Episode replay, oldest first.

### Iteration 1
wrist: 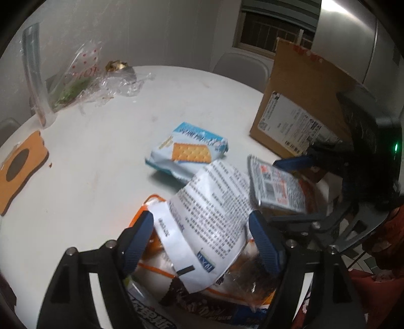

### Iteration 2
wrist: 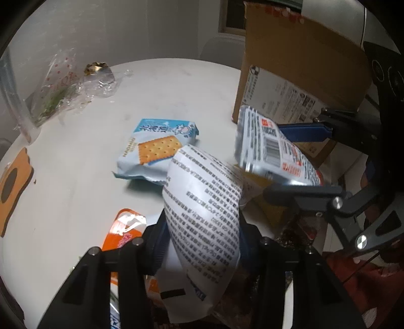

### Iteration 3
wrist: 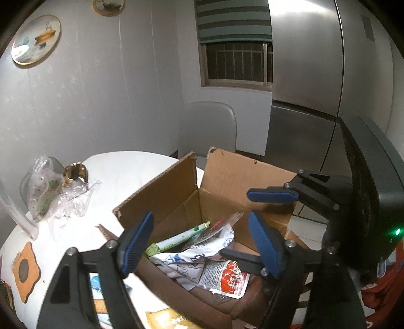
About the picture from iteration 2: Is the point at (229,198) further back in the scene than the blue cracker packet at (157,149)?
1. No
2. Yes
1

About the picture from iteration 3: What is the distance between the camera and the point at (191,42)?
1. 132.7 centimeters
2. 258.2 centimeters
1

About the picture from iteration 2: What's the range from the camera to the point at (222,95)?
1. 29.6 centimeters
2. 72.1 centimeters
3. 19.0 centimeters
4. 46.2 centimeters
1

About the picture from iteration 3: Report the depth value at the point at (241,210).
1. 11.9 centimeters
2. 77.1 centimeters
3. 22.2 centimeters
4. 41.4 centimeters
3

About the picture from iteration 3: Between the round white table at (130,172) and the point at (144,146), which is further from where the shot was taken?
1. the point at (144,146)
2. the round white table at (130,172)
1

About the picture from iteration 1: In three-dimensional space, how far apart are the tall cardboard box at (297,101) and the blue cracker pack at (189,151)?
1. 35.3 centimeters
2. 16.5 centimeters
2

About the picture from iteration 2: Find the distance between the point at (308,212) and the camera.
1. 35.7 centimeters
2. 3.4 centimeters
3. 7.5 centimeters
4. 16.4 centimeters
3

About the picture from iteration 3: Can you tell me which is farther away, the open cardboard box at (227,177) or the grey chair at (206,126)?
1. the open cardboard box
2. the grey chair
2

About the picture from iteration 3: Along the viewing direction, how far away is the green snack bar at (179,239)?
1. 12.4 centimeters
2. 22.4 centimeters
2

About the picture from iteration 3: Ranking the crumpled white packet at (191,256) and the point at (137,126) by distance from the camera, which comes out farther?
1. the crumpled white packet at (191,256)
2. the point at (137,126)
2

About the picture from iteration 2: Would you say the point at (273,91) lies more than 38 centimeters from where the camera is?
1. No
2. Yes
1

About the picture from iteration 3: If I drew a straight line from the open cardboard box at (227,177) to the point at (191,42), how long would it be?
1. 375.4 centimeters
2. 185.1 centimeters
2

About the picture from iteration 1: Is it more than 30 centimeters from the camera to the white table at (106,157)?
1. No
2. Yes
1

